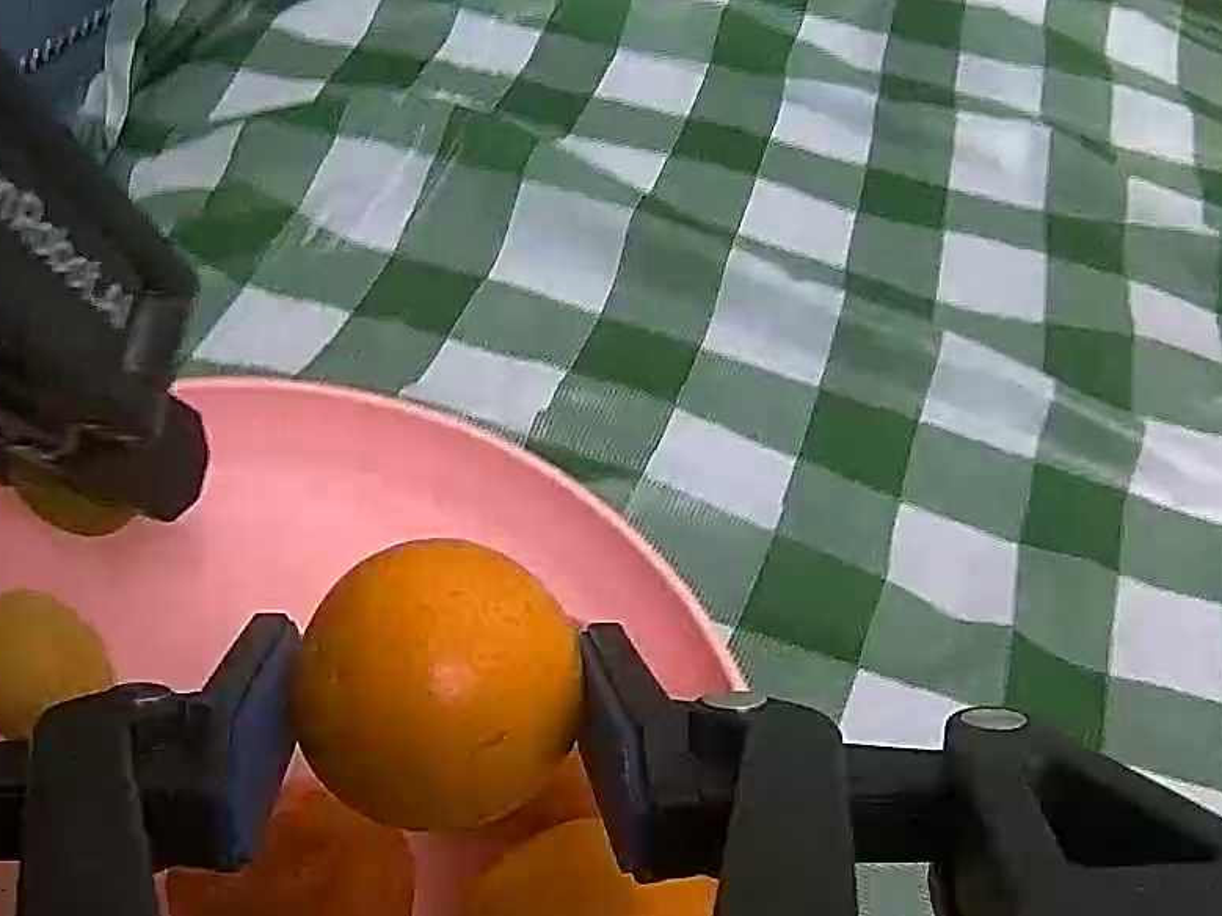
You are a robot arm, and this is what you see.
(1) Based on the photo, is the bright orange fruit at <440, 690> too wide to grip with fingers that open to 7 centimeters?
Solution: no
(2) Quick one: is the pink plate at <317, 479> farther from the lens than the bright orange fruit at <440, 690>, or closer?
Solution: farther
(3) Which side of the image should the pink plate at <317, 479> move toward to become horizontally centred?
Solution: right
